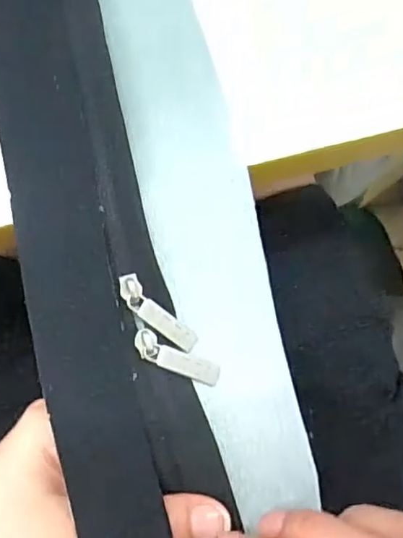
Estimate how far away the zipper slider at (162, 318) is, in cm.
24.9
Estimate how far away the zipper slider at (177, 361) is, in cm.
25.0
